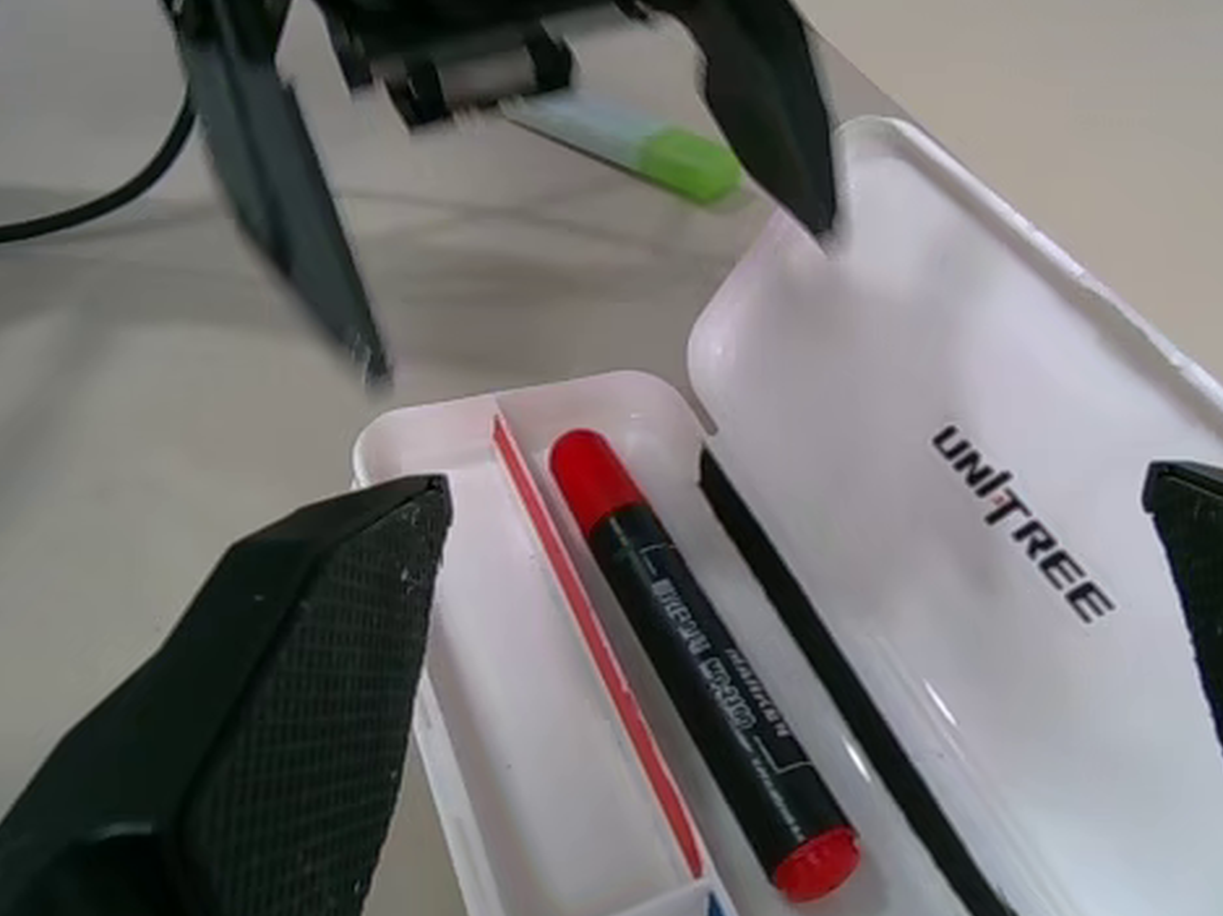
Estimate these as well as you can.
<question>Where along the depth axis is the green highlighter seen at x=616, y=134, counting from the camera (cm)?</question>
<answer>39.8 cm</answer>
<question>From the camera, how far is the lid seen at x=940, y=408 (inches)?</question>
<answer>8.2 in</answer>
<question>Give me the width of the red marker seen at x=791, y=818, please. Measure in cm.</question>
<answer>1.5 cm</answer>
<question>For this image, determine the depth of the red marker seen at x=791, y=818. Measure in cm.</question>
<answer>17.7 cm</answer>
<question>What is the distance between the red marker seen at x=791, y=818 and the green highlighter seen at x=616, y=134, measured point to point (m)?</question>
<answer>0.291 m</answer>
